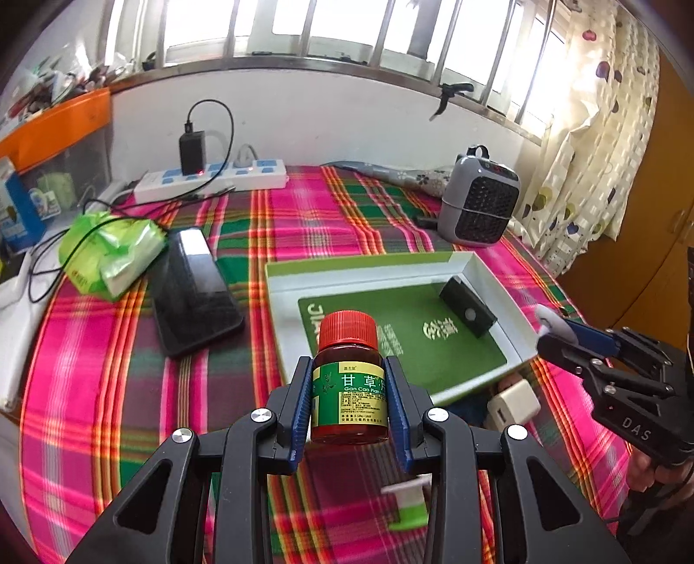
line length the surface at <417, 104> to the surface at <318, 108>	202mm
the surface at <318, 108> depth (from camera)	407mm
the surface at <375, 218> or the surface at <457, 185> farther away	the surface at <375, 218>
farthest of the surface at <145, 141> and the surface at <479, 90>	the surface at <479, 90>
